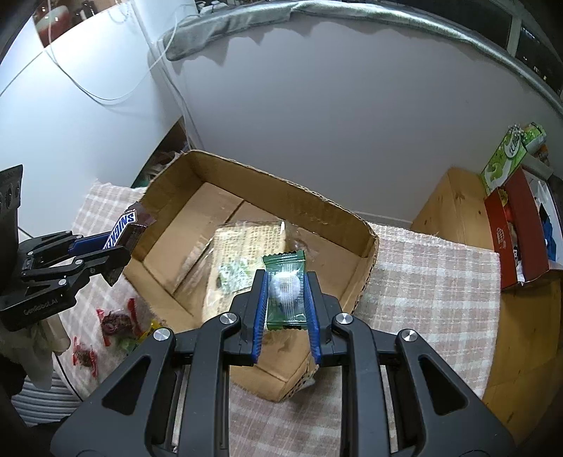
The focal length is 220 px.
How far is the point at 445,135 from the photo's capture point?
1.505ft

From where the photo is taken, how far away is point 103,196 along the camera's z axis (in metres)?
0.339

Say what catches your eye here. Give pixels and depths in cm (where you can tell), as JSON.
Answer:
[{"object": "red box", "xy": [517, 232]}, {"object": "green carton", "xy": [507, 155]}, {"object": "box floor", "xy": [183, 227], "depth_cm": 26.6}, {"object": "small green candy packet", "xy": [285, 292], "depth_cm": 11.8}]

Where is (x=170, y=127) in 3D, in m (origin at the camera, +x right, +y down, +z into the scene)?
(-0.390, -0.331, 0.633)

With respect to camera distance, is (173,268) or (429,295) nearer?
(429,295)

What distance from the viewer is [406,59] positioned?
0.330 m

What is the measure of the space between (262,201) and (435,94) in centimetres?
52.1

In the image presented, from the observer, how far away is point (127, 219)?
0.496 ft

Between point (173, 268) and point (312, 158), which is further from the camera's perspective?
point (312, 158)

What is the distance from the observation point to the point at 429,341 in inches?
6.46

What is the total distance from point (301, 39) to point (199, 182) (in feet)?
1.356

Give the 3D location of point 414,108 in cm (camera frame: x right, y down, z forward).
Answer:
(34.9, -30.1, 43.7)

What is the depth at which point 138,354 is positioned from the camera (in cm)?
5.2

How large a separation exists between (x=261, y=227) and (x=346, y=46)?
18.34 inches

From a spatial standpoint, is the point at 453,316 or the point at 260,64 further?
the point at 260,64

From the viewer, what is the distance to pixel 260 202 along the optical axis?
0.254 meters

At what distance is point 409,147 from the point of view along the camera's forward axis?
21.74 inches

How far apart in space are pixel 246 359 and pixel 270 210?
19.9 centimetres
